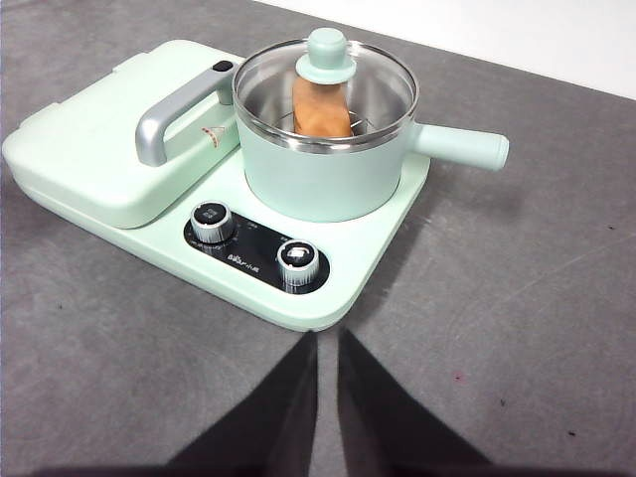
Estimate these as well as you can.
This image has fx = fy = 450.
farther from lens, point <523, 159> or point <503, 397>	point <523, 159>
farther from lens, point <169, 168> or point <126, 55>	point <126, 55>
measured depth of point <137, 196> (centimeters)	37
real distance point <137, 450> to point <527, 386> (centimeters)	30
